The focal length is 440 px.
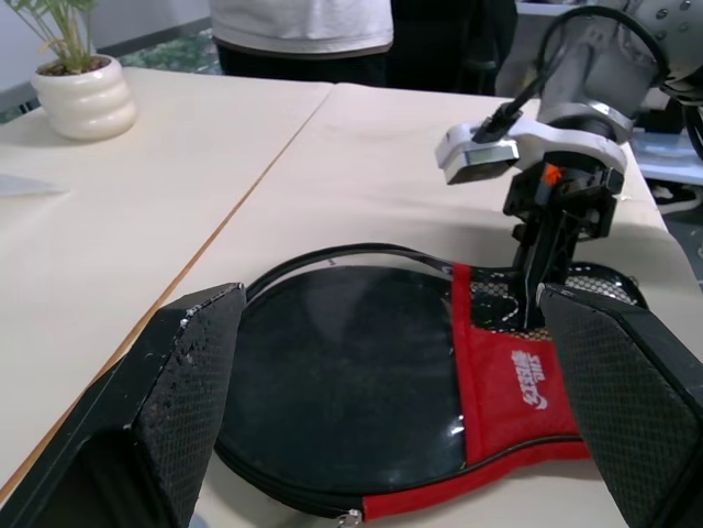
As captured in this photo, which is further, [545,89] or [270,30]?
[270,30]

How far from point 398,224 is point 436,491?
0.743 feet

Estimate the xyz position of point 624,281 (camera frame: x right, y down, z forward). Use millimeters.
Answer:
(183, 10, 286)

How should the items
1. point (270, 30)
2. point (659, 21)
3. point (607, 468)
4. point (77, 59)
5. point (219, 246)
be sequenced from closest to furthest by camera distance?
point (607, 468) → point (659, 21) → point (219, 246) → point (77, 59) → point (270, 30)

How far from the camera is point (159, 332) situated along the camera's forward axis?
70mm

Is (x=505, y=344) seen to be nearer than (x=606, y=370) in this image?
No

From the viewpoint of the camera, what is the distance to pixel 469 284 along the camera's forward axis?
29.4 centimetres

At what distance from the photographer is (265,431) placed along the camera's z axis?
22.7 cm

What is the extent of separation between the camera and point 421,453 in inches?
8.63

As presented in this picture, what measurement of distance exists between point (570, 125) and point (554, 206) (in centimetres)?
5.3

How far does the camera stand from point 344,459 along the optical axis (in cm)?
21.7

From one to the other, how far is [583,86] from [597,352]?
0.253m

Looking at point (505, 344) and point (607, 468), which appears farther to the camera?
point (505, 344)

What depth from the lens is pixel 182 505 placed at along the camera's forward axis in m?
0.068

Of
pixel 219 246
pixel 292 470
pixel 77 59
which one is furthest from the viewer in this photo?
pixel 77 59

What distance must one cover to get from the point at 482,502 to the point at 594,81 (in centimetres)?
25.4

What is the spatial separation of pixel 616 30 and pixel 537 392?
0.223 metres

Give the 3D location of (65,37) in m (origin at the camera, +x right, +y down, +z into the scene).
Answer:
(-0.325, -0.262, 0.492)

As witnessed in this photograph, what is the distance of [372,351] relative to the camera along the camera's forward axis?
10.54 inches

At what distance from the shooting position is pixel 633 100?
268 millimetres

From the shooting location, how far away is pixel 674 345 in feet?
0.222

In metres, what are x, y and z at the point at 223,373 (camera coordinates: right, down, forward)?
(-0.025, 0.022, 0.087)

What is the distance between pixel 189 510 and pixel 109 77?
22.81 inches
